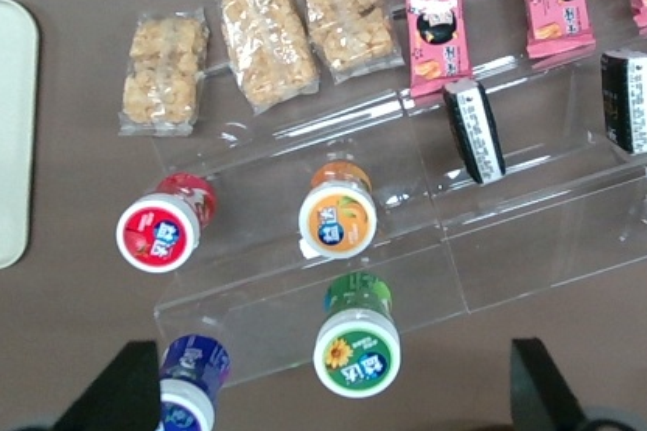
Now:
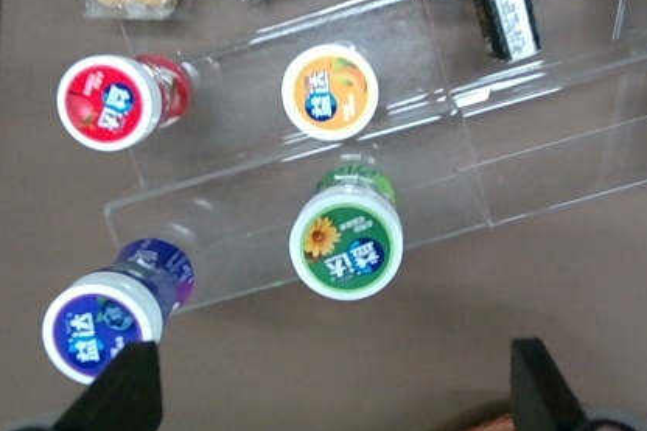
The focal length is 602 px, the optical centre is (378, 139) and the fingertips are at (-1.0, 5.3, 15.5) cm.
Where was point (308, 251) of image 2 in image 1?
[328, 363]
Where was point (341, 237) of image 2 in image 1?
[353, 352]
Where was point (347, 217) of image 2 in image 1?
[358, 337]
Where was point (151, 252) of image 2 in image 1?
[197, 350]
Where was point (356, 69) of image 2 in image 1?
[358, 204]
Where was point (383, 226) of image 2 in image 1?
[385, 343]
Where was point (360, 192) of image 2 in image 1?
[367, 317]
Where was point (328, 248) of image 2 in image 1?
[344, 360]
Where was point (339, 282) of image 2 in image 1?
[353, 385]
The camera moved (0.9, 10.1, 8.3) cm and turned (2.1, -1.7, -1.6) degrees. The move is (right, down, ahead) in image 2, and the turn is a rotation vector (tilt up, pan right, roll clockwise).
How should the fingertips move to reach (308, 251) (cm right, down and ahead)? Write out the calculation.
In image 1: (328, 363)
Lens distortion: small
Without the rotation = (328, 363) rotated by (-2.1, 1.7, 1.6) degrees = (339, 387)
Disparity in y = 387 − 251 = 136 px
Pixels from centre = 387 − 139 = 248 px
Depth = (focal length × move down − pixels from centre × move ahead) ÷ disparity = (602 × 10.1 − 248 × 8.3) ÷ 136 = (6080.2 − 2058.4) ÷ 136 = 4021.8 ÷ 136 = 29.6 cm
Right of the camera = (x − centre x) × depth ÷ focal length = (308 − 378) × 29.6 ÷ 602 = -3.4 cm
Down from the camera = (y − centre y) × depth ÷ focal length = (251 − 139) × 29.6 ÷ 602 = 5.5 cm
From the fingertips = (right, down, depth) − fingertips = (-3.4, 5.5, 29.6) − (-1.0, 5.3, 15.5) = (-2.4, 0.2, 14.1) cm
Between the fingers? no
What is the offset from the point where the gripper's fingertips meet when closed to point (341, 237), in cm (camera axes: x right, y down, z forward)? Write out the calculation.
In image 1: (353, 352)
Lens distortion: small
Without the rotation = (353, 352) rotated by (-2.1, 1.7, 1.6) degrees = (364, 376)
Disparity in y = 376 − 237 = 139 px
Pixels from centre = 376 − 139 = 237 px
Depth = (focal length × move down − pixels from centre × move ahead) ÷ disparity = (602 × 10.1 − 237 × 8.3) ÷ 139 = (6080.2 − 1967.1) ÷ 139 = 4113.1 ÷ 139 = 29.6 cm
Right of the camera = (x − centre x) × depth ÷ focal length = (341 − 378) × 29.6 ÷ 602 = -1.8 cm
Down from the camera = (y − centre y) × depth ÷ focal length = (237 − 139) × 29.6 ÷ 602 = 4.8 cm
From the fingertips = (right, down, depth) − fingertips = (-1.8, 4.8, 29.6) − (-1.0, 5.3, 15.5) = (-0.8, -0.5, 14.1) cm
Between the fingers? no
